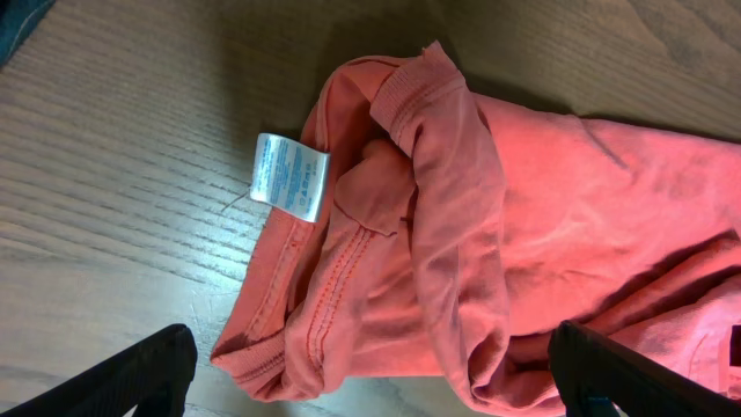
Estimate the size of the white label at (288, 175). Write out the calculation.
Real size ≈ 3.1 cm
Edges: (281, 209), (296, 141)
Apparent size = sqrt((296 - 281)^2 + (209 - 141)^2) = 70 px
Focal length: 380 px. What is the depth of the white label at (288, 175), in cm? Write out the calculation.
Depth = focal length * real size / apparent size = 380 * 3.1 / 70 = 16.8 cm
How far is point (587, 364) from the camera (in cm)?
7.9
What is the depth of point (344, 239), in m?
0.15
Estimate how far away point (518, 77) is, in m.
0.19
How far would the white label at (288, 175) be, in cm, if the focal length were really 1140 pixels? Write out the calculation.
Depth = focal length * real size / apparent size = 1140 * 3.1 / 70 = 50.5 cm
